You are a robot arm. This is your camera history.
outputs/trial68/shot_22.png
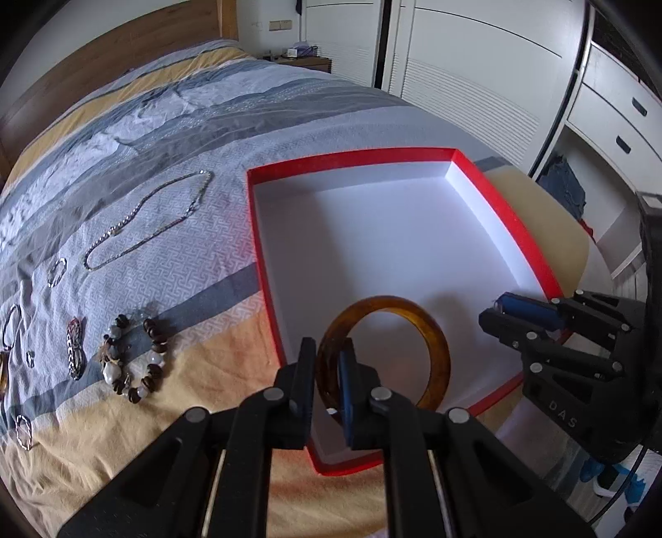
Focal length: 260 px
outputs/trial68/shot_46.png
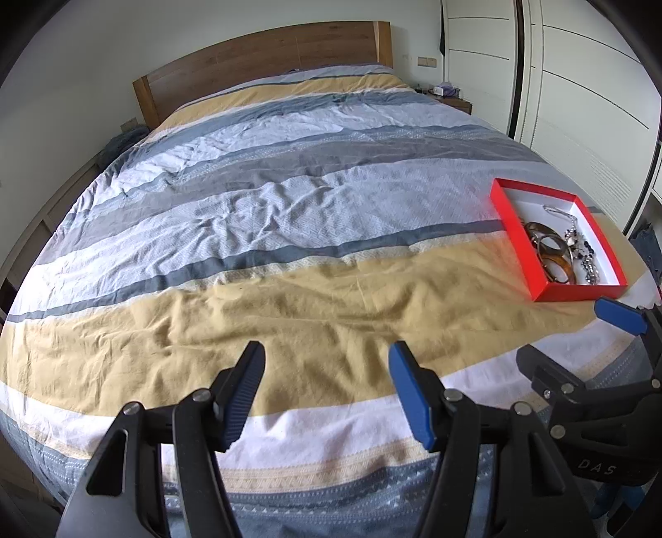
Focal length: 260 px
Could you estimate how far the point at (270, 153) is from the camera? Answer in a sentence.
The camera is 53 centimetres from the point at (270, 153).
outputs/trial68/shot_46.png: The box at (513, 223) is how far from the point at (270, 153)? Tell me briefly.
Somewhere around 51 centimetres.
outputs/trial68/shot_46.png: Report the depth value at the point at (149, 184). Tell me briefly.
55 centimetres, roughly.
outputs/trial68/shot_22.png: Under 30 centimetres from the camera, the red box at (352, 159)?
Yes
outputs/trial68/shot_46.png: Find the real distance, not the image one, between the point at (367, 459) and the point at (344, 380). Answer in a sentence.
That's roughly 7 centimetres.
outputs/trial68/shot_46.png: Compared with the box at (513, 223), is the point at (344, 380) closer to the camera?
Yes
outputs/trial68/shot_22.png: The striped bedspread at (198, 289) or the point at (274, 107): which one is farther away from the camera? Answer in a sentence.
It would be the point at (274, 107).
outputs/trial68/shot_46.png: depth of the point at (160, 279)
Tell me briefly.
About 29 centimetres from the camera.
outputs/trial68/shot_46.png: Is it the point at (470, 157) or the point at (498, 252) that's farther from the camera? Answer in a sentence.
The point at (470, 157) is more distant.
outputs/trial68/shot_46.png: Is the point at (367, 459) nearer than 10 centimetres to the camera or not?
No
